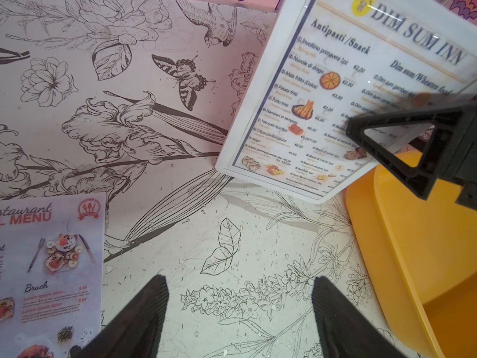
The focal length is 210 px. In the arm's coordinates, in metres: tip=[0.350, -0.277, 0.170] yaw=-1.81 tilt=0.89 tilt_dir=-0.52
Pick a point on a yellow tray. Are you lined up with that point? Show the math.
Yellow tray: pixel (433, 260)
Spot straight below the gripper: (198, 269)
Offset right in the picture ≈ 0.388 m
Offset up in the picture ≈ 0.006 m
Picture right, in the arm's axes = (cos(yaw), sin(yaw)) = (cos(-1.81), sin(-1.81)) = (-0.237, -0.972)
Picture up, in the arm's axes = (-sin(yaw), cos(yaw)) = (0.972, -0.237)
Move = offset right · picture right + offset up · picture up = 0.388 · (-0.237, -0.972) + 0.006 · (0.972, -0.237) = (-0.086, -0.379) m
Target = tip + move = (0.350, -0.277) + (-0.086, -0.379) = (0.264, -0.656) m
Distance to move = √((-0.086)² + (-0.379)²) = 0.389 m
Lined up (within 0.02 m)? 0.389 ≥ 0.02, so no
